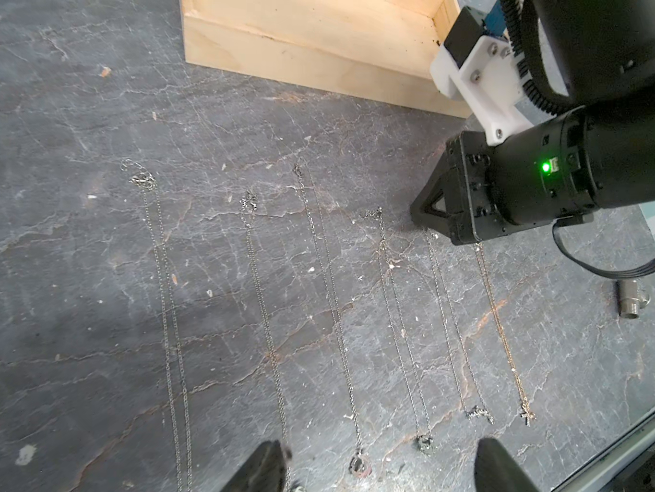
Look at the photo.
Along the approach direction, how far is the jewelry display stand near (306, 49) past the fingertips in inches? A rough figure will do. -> 10
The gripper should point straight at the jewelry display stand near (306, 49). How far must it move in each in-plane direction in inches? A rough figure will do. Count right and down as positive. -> (-2, -5)
